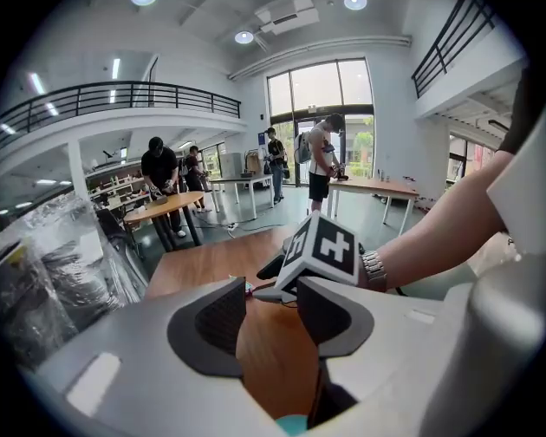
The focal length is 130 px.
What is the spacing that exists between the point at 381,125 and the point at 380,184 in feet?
9.467

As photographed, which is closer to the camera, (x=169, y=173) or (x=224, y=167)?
(x=169, y=173)

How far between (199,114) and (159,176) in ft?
9.772

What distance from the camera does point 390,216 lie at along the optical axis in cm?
209.4

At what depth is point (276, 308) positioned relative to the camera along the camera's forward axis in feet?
0.805

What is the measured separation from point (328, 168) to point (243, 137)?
445.5 centimetres

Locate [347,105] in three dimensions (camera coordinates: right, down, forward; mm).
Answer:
(2247, -3372, 2838)

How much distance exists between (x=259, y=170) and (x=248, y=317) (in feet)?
14.584

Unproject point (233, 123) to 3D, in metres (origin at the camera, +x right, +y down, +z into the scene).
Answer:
(-1.422, -3.415, 3.984)

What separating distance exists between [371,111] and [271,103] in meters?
3.304

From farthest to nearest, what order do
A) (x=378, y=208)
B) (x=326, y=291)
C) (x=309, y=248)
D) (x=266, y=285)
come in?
1. (x=378, y=208)
2. (x=266, y=285)
3. (x=309, y=248)
4. (x=326, y=291)

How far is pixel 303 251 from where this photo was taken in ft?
0.372

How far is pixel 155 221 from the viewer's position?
3.604 ft

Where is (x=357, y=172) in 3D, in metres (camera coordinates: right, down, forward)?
(2.700, -1.472, 3.628)

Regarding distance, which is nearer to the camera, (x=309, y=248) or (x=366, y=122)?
(x=309, y=248)

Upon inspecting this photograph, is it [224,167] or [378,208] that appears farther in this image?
[224,167]

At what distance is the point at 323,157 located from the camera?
4.786 ft

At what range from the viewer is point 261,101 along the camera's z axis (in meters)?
3.669

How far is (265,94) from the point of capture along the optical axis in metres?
3.508

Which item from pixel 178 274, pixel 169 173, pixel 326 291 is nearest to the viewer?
pixel 326 291

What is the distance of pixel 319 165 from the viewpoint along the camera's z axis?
1524mm

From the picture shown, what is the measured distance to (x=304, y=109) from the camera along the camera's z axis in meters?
3.473

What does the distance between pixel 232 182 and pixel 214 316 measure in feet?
8.362
